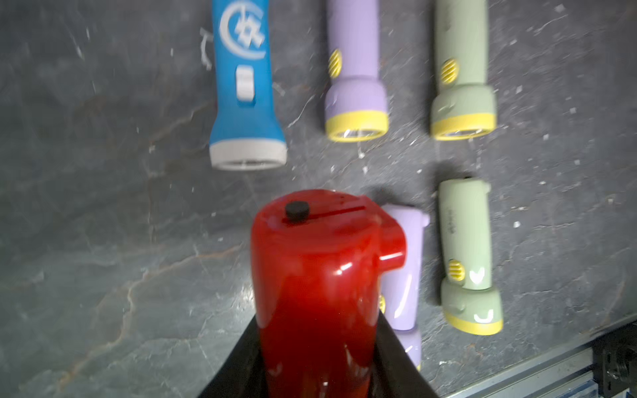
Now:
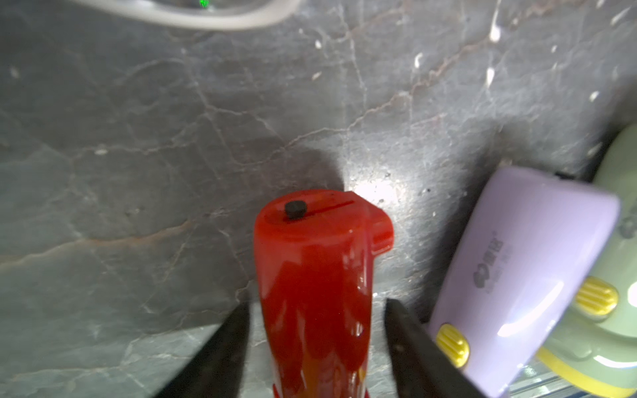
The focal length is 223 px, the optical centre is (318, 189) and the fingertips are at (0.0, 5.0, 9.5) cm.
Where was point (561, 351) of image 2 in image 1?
[454, 310]
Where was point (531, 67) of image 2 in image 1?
[383, 164]
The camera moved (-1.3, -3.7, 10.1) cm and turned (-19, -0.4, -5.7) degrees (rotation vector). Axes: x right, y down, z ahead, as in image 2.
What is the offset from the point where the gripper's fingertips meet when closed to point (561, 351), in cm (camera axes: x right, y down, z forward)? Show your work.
In image 1: (454, 310)
Lens distortion: small
Without the rotation = (454, 310) rotated by (19, 0.4, 5.7) degrees = (432, 238)
Shift in x = 432 − 561 = -129 px
Pixels from centre = 432 − 318 = 114 px
Depth = (focal length × move right − pixels from centre × move ahead) ÷ shift = (223 × (-1.3) − 114 × 10.1) ÷ (-129) = (-289.9 − 1151.4) ÷ (-129) = -1441.3 ÷ (-129) = 11.2 cm
Right of the camera ≈ 12.3 cm
Down from the camera ≈ 7.6 cm
Offset = (right, down, depth) − fingertips = (12.3, 7.6, 11.2) − (0.0, 5.0, 9.5) = (12.3, 2.6, 1.7) cm
Would closing now pinch that exact spot? no
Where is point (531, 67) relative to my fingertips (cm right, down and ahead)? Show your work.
In image 1: (383, 164)
Lens distortion: small
Without the rotation = (383, 164) rotated by (19, 0.4, 5.7) degrees = (397, 91)
Shift in x = 397 − 531 = -134 px
Pixels from centre = 397 − 318 = 79 px
Depth = (focal length × move right − pixels from centre × move ahead) ÷ shift = (223 × (-1.3) − 79 × 10.1) ÷ (-134) = (-289.9 − 797.9) ÷ (-134) = -1087.8 ÷ (-134) = 8.1 cm
Right of the camera ≈ 7.8 cm
Down from the camera ≈ -4.2 cm
Offset = (right, down, depth) − fingertips = (7.8, -4.2, 8.1) − (0.0, 5.0, 9.5) = (7.8, -9.2, -1.4) cm
Would closing now pinch that exact spot? no
